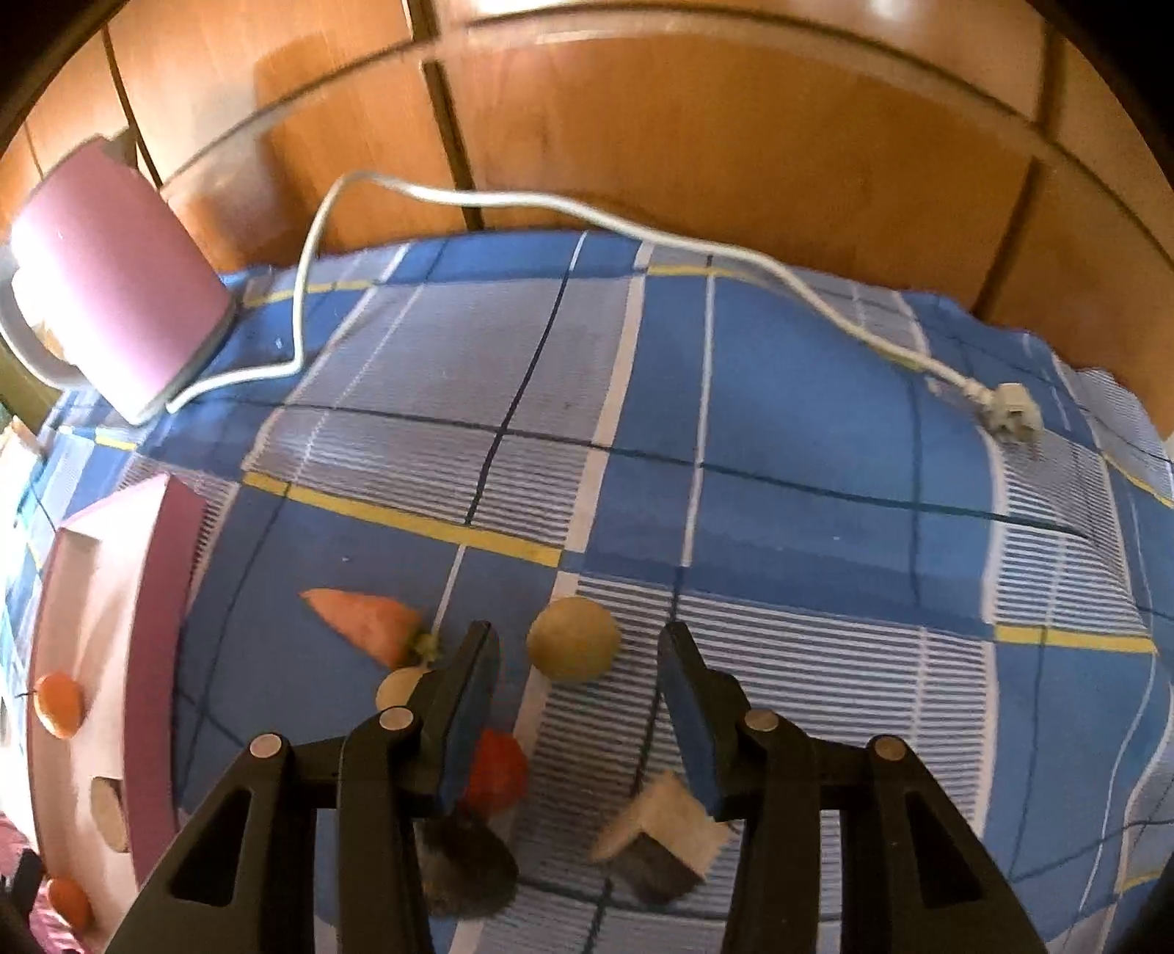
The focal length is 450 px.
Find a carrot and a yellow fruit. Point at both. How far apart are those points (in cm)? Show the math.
Carrot: pixel (364, 621), depth ≈ 12.8 cm
Yellow fruit: pixel (574, 639), depth ≈ 12.1 cm
Difference across the image ≈ 6.6 cm
Depth difference = 12.8 - 12.1 = 0.7 cm
Straight-line distance = sqrt(difference across the image^2 + depth difference^2) = sqrt(6.6^2 + 0.7^2) = 6.6 cm
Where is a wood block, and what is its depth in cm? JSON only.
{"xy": [661, 837], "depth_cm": 8.3}
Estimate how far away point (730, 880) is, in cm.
9.4
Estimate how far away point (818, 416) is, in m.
0.16
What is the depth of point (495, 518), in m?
0.16
